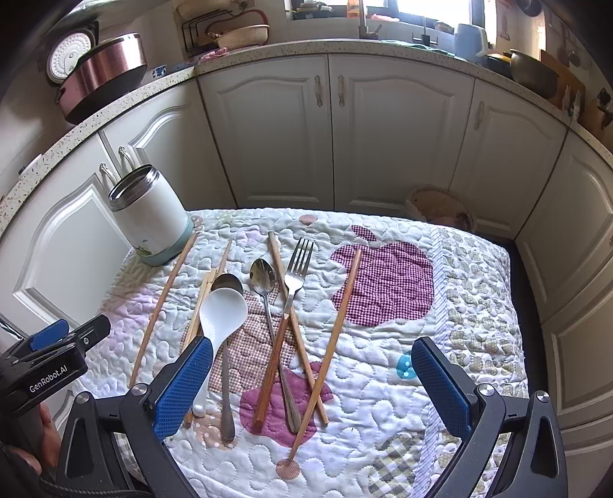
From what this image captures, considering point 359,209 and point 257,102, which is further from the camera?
point 359,209

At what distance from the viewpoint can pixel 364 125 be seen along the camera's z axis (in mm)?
652

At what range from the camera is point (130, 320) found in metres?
0.26

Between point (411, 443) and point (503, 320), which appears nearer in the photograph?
point (411, 443)

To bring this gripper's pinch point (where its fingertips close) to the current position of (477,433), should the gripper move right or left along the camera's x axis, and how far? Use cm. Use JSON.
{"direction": "right", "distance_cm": 4.8}

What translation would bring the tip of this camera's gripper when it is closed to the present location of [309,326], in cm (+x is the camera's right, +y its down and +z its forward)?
(0.0, 2.0, 11.1)

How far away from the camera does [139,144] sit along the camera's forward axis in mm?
441

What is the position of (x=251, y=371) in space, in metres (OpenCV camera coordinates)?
(-0.056, 0.098, 0.214)

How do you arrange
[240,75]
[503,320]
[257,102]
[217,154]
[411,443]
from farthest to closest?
[217,154] > [257,102] > [240,75] > [503,320] > [411,443]

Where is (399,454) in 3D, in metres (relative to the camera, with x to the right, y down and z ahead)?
(0.081, 0.162, 0.153)

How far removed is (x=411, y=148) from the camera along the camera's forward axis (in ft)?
2.23

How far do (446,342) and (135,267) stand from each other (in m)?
0.45

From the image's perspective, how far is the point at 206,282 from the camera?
274mm

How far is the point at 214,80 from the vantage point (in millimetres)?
562

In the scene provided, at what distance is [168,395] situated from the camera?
6.6 centimetres

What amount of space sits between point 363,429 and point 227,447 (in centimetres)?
12.8

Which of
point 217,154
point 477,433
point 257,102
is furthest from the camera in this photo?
point 217,154

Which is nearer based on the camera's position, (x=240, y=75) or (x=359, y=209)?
(x=240, y=75)

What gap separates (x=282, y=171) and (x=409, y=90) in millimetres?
571

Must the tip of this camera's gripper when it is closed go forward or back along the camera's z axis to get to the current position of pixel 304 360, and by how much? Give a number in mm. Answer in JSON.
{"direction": "forward", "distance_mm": 84}

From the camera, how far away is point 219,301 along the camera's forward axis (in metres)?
0.25

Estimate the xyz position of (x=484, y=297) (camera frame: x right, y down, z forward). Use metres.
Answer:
(0.217, 0.032, 0.231)

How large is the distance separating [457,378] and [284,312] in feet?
0.62

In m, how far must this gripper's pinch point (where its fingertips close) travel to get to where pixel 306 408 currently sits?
0.11

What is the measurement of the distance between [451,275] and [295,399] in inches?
9.00

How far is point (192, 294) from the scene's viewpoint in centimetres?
27.1

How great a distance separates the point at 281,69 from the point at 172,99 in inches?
13.71
